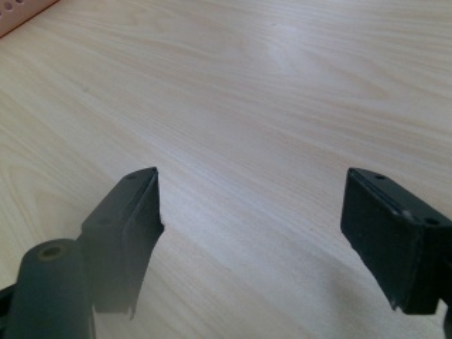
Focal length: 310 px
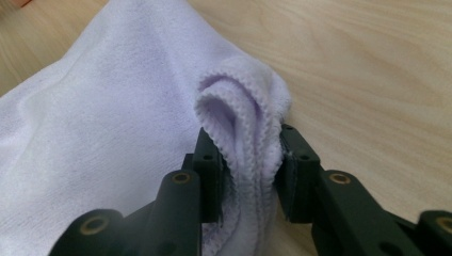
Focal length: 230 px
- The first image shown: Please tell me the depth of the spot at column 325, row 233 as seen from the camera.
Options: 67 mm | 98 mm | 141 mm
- 141 mm
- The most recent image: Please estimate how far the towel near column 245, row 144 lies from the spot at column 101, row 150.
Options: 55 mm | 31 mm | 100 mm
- 100 mm
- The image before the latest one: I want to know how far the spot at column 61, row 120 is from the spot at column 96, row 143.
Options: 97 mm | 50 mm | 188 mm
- 50 mm
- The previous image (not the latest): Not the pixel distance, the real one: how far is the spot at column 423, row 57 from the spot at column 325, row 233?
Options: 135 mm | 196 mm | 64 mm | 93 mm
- 135 mm
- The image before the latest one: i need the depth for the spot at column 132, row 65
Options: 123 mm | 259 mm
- 259 mm
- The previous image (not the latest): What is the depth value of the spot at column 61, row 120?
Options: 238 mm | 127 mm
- 238 mm
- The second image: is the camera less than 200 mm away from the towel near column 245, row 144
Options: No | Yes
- Yes
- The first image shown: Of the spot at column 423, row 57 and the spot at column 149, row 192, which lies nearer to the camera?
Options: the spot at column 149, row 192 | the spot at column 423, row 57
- the spot at column 149, row 192
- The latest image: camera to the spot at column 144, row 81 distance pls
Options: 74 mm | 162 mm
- 162 mm
